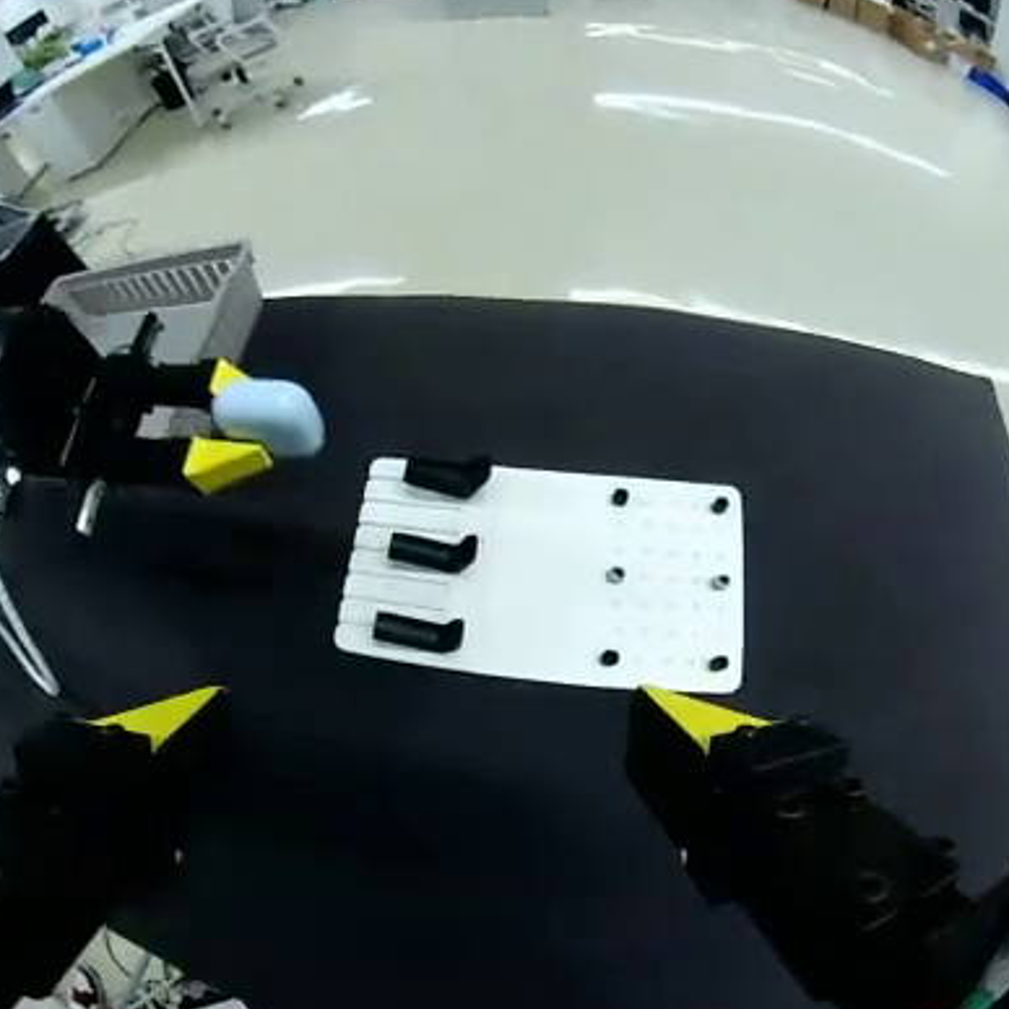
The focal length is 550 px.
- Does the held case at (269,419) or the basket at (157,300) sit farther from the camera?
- The basket.
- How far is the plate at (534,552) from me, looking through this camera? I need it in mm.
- 395 mm.
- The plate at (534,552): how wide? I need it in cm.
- 15.7 cm.
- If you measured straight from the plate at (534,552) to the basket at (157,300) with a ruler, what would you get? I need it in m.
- 0.530 m.
